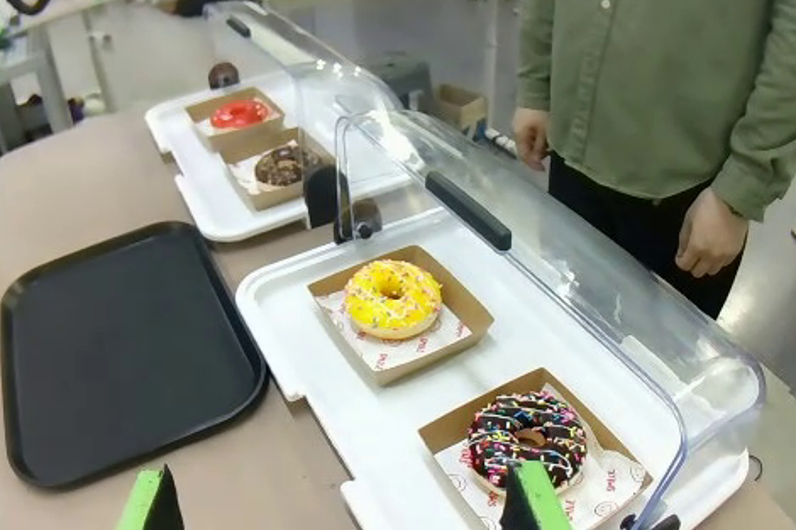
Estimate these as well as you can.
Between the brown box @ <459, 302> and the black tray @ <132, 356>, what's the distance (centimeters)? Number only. 32.5
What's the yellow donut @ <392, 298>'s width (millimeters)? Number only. 88
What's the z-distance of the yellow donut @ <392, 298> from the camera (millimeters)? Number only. 583
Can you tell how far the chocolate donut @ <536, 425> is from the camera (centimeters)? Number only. 45.5
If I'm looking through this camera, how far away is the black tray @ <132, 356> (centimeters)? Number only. 58.0
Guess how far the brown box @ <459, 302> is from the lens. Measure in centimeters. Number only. 58.4
